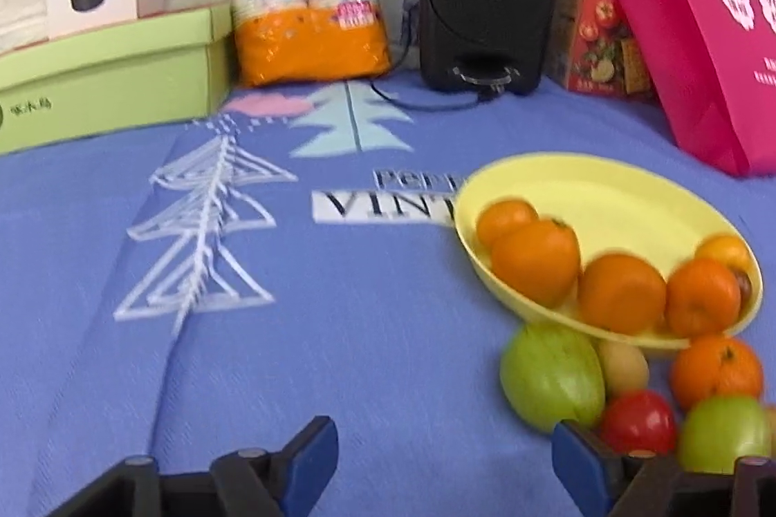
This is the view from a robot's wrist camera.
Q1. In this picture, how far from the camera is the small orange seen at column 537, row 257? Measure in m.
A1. About 0.228 meters.

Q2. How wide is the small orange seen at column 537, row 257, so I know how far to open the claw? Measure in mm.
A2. About 39 millimeters.

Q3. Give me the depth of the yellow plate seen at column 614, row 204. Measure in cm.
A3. About 34.1 centimeters.

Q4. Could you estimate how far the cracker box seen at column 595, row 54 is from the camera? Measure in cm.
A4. About 47.2 centimeters.

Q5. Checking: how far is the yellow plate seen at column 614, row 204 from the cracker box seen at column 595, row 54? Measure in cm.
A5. About 23.1 centimeters.

